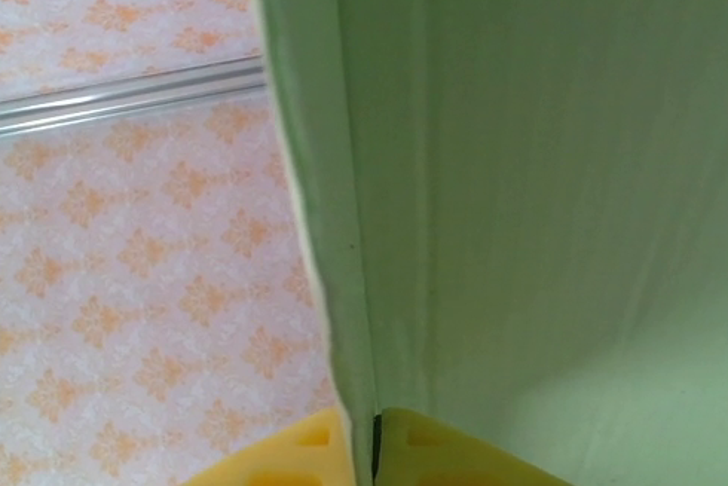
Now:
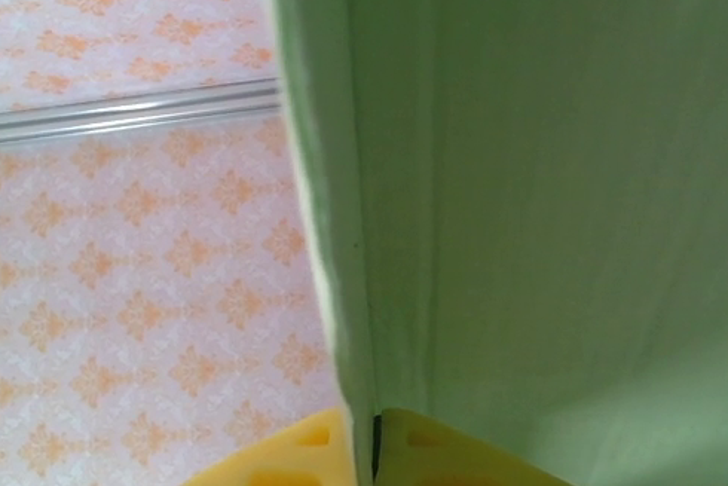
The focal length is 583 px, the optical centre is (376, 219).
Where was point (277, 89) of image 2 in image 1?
[223, 74]
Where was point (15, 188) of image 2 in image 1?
out of view
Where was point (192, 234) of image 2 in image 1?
[145, 232]
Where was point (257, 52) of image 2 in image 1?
[201, 36]
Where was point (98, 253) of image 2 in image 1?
[46, 259]
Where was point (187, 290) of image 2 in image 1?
[146, 291]
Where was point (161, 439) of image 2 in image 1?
[131, 447]
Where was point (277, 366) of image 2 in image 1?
[246, 361]
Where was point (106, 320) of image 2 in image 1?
[60, 329]
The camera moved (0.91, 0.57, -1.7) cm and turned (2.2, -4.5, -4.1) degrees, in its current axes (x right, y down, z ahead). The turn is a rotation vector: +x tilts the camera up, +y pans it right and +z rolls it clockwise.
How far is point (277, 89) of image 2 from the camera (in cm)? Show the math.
In image 1: (223, 74)
Lens distortion: small
With the camera's turn undone = (223, 74) rotated by (-2.2, 4.5, 4.1) degrees = (282, 91)
Shift in x = 282 − 277 = 5 px, too small to triangulate
Depth by eye ≈ 73.3 cm
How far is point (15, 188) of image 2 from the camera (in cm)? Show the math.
In image 1: out of view, so can't triangulate
Depth by eye ≈ 74.7 cm
